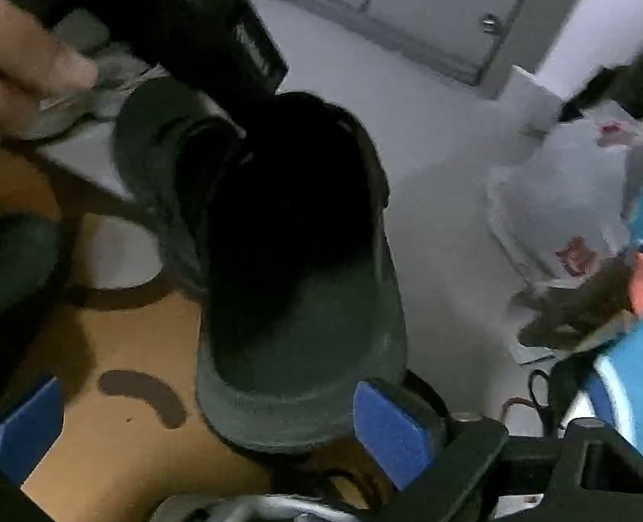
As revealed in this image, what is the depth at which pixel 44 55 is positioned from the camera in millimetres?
175

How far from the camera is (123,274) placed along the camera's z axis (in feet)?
1.582

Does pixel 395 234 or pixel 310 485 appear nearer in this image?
pixel 310 485

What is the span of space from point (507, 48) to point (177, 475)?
27.95 inches

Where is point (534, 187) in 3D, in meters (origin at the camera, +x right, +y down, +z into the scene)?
(0.236, -0.078, 0.590)

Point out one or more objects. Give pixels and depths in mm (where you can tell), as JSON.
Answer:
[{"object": "black clog", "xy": [295, 268]}, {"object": "orange mat", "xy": [135, 345], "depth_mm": 449}]

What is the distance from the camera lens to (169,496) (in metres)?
0.386

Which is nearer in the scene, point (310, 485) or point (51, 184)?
point (310, 485)

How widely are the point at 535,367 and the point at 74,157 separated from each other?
0.528 metres

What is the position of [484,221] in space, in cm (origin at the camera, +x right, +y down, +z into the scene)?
(19.7, -4.6, 66.0)

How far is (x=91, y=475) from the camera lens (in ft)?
1.235

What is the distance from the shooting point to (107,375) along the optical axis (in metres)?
0.425

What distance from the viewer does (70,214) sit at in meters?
0.498

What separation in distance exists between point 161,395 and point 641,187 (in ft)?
1.561

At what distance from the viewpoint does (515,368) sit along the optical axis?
1.811 feet

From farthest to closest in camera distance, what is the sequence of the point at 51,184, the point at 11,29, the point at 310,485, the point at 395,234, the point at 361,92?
the point at 361,92 > the point at 395,234 > the point at 51,184 > the point at 310,485 > the point at 11,29

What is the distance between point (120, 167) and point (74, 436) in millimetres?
265

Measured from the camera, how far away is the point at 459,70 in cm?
81.6
